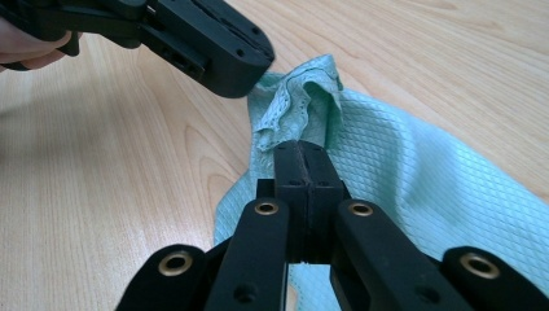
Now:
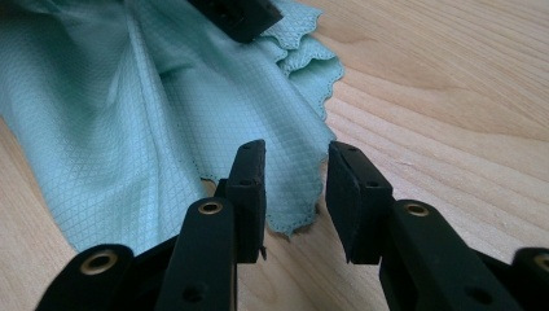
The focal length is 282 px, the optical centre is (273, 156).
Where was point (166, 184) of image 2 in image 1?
out of view
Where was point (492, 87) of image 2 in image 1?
out of view
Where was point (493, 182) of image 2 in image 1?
out of view
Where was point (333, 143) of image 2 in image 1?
on the gripper
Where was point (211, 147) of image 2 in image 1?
hidden
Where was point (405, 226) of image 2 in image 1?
on the gripper
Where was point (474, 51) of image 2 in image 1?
out of view
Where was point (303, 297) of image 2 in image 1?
out of view
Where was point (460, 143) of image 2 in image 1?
out of view
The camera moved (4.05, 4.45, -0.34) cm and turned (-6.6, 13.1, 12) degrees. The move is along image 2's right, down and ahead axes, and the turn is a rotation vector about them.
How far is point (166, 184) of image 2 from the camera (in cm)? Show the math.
Same point in image 1: out of view, so can't triangulate
Estimated depth ≈ 10.6 cm
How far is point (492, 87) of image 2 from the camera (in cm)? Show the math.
Same point in image 1: out of view, so can't triangulate
Estimated depth ≈ 13.7 cm
